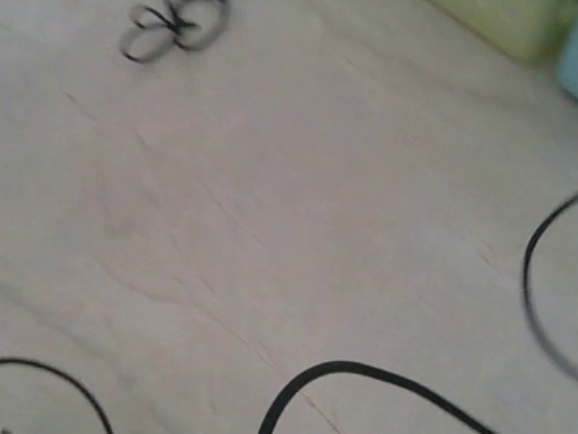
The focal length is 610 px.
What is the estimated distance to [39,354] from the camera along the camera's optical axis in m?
0.20

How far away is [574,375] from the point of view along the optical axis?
19.3 centimetres

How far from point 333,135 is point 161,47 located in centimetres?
9.9

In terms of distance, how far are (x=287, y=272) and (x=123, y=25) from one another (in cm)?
16.4

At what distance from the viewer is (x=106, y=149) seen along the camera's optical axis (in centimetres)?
25.7

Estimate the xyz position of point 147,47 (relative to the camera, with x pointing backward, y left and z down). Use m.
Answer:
(-0.292, 0.068, -0.081)

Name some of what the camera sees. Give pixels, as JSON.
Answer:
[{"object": "thin black cable", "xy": [485, 430]}]

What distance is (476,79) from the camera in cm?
26.6

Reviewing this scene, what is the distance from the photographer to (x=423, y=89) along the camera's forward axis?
0.871 feet

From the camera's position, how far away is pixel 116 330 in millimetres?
209

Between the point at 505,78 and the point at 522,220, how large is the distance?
0.07m

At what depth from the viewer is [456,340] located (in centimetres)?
20.1

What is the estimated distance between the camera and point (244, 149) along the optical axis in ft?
0.83

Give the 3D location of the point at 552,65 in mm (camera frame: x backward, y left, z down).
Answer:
(-266, -109, -62)

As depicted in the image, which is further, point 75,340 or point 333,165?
point 333,165

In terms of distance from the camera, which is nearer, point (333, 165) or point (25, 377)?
point (25, 377)

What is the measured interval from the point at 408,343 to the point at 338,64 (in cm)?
13.4

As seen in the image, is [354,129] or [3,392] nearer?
[3,392]
